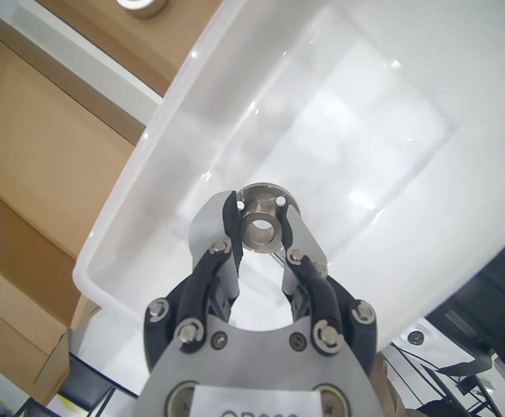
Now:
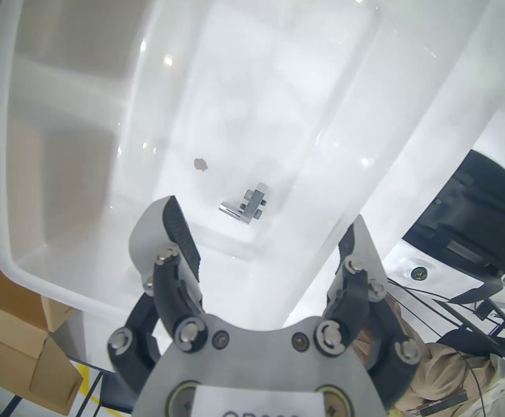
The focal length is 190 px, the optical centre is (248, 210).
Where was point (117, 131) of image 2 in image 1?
[202, 167]
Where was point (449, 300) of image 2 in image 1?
[438, 369]
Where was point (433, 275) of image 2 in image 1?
[429, 342]
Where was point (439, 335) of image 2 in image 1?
[421, 403]
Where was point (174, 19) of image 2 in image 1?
[282, 87]
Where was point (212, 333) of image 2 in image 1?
on the gripper
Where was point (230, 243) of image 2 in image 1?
[267, 284]
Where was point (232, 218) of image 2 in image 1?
[276, 263]
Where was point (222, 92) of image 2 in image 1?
[304, 157]
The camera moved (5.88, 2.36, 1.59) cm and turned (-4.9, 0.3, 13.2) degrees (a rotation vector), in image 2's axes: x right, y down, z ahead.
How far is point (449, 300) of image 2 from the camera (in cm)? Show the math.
In image 1: (438, 369)
Lens distortion: too large to triangulate
Estimated depth ≈ 53.8 cm
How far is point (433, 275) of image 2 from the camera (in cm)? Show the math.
In image 1: (429, 342)
Lens distortion: too large to triangulate
Estimated depth ≈ 50.4 cm
